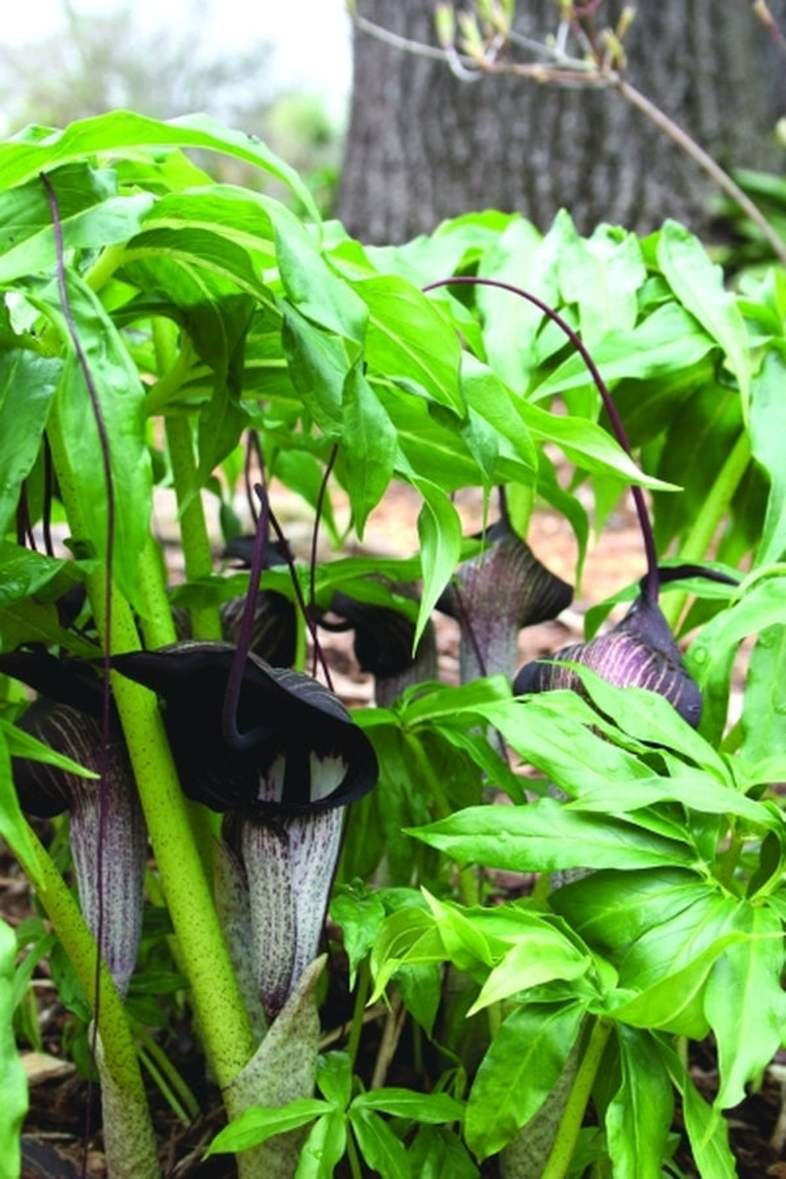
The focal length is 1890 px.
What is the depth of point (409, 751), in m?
0.768
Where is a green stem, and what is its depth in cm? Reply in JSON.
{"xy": [169, 819], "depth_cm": 69.4}
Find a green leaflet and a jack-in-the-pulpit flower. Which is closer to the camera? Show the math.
Green leaflet: at (117, 429), depth ~ 57.2 cm
Jack-in-the-pulpit flower: at (265, 786), depth ~ 69.2 cm
Comparison: 57.2 < 69.2
Closer to the camera: green leaflet
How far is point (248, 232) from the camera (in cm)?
64.6
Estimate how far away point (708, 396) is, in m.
0.873
